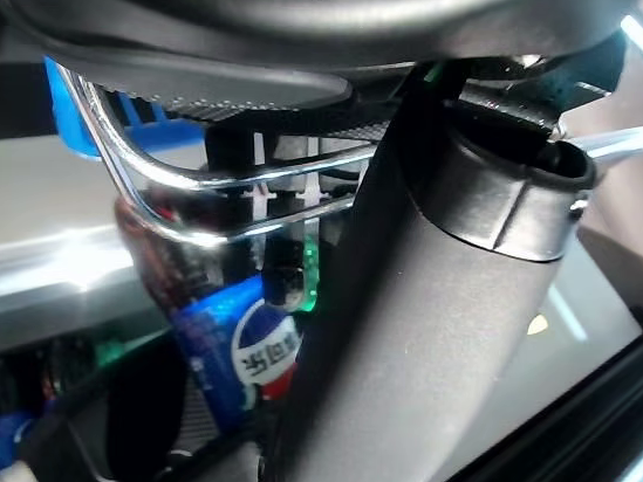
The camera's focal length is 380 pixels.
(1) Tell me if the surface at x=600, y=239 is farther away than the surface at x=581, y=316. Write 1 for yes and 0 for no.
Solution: 1
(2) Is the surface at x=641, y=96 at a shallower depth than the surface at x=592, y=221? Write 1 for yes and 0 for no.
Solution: 1
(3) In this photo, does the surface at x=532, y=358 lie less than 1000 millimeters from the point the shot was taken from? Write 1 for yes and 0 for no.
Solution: 1
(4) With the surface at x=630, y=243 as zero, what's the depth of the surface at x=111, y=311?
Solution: Approximately -555 millimeters.
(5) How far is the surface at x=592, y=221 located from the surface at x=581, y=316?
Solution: My estimate is 346 millimeters.
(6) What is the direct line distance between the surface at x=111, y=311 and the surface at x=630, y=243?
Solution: That's roughly 1155 millimeters.
